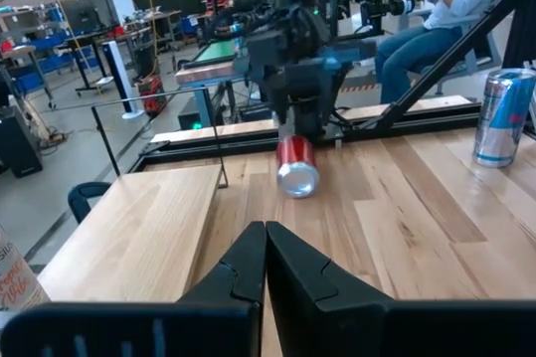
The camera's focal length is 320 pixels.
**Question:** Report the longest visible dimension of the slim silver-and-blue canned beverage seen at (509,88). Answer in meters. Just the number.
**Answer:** 0.139

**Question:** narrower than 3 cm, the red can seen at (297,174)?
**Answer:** no

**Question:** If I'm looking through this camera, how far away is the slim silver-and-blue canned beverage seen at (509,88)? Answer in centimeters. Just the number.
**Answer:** 42.6

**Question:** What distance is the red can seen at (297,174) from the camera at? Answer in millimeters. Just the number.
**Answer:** 482

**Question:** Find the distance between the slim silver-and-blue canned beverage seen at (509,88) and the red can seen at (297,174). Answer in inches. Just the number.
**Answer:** 11.9

